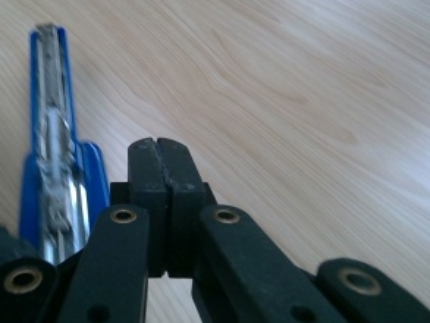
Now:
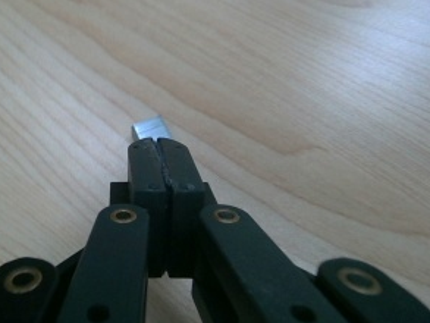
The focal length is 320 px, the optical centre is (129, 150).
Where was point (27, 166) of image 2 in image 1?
out of view
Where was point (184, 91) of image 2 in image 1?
out of view
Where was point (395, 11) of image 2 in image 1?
out of view
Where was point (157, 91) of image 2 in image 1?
out of view
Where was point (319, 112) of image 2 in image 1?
out of view
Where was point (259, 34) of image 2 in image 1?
out of view
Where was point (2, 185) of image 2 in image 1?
out of view
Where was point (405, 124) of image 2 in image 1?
out of view
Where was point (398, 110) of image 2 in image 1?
out of view
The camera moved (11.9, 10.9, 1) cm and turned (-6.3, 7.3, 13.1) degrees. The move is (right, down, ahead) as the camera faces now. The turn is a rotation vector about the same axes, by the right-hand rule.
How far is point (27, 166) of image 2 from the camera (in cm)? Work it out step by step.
Match in image 1: out of view, so can't triangulate
Depth ≈ 12.6 cm
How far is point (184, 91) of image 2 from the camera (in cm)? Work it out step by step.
Match in image 1: out of view, so can't triangulate
Depth ≈ 14.2 cm
